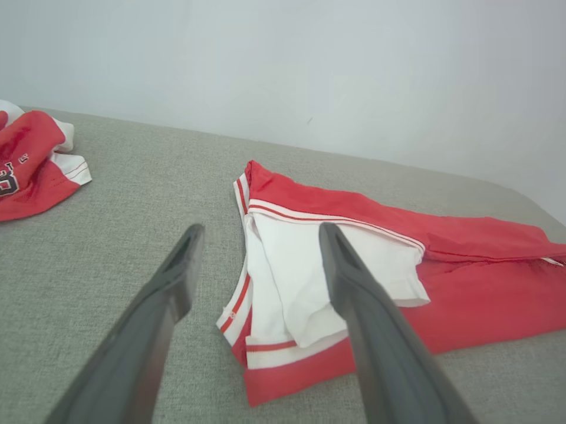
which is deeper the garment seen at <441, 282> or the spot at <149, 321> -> The garment seen at <441, 282> is further away.
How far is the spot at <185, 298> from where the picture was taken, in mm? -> Around 80mm.
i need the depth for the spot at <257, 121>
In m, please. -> The camera is 0.583m from the spot at <257, 121>.
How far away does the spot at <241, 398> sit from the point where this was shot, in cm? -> 15.9cm, roughly.
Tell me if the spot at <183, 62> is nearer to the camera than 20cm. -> No
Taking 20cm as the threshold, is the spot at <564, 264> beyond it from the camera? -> Yes
